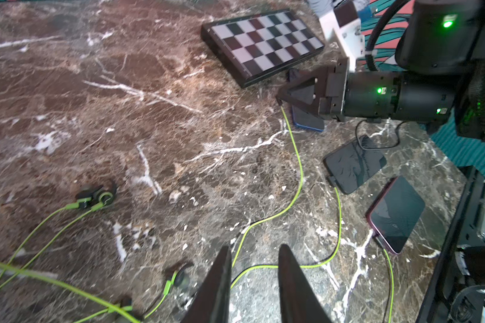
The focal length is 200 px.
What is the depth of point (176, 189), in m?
0.262
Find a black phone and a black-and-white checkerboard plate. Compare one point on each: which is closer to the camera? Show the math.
Black phone: at (397, 208), depth ≈ 36.7 cm
Black-and-white checkerboard plate: at (259, 44), depth ≈ 41.8 cm
Depths: 36.7 < 41.8
Closer: black phone
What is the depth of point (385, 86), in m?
0.233
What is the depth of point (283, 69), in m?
0.439
